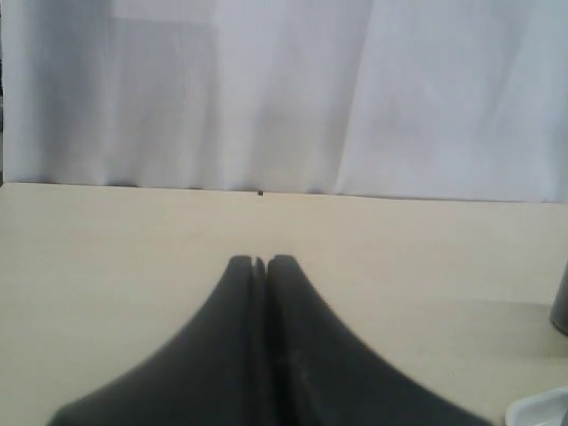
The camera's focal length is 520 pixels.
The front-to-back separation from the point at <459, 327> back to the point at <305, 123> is 182 millimetres.
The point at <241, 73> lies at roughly 632 millimetres from the camera.
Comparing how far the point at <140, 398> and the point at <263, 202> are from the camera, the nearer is the point at <140, 398>.
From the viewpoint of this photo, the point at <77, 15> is 579 millimetres away.
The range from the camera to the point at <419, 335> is 477 millimetres.
